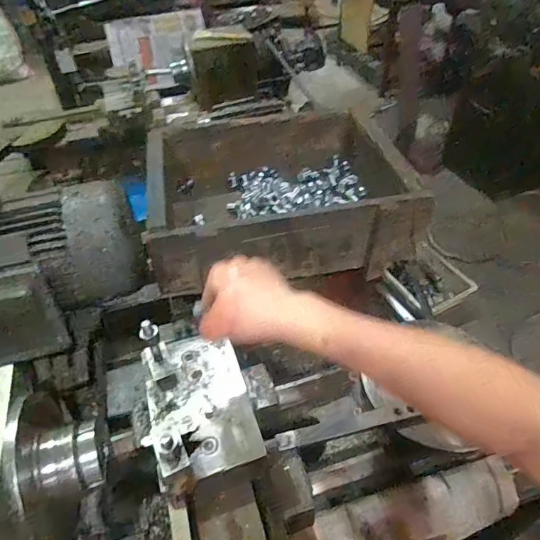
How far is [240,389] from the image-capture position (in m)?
0.521

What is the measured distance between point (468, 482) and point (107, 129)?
1.155 metres

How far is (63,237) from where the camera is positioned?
64.2 cm

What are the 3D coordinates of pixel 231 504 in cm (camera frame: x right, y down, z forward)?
(-4.1, 25.1, 46.4)

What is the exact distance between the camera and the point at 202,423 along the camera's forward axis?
49.0 centimetres

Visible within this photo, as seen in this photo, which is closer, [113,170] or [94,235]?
[94,235]

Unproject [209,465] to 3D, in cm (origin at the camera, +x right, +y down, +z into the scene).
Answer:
(-6.3, 20.6, 45.8)

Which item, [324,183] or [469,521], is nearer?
[469,521]

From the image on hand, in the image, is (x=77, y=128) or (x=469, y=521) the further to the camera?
(x=77, y=128)

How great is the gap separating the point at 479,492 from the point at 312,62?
1176 mm

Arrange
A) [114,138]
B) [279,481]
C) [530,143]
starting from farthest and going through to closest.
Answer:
1. [114,138]
2. [530,143]
3. [279,481]

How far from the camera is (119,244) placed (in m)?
0.669

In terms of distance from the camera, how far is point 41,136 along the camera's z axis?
3.999 ft

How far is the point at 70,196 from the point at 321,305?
468 millimetres

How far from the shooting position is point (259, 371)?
0.606 meters

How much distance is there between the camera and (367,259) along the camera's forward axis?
666mm

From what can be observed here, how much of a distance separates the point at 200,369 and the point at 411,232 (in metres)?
0.362

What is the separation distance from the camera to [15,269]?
611 mm

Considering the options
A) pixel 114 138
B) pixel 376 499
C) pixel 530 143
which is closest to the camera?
pixel 376 499

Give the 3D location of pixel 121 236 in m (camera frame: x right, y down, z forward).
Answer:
(-0.229, -0.051, 0.668)

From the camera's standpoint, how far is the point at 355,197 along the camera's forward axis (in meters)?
0.773

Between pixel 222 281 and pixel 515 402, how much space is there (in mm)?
254

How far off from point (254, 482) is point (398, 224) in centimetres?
39.0
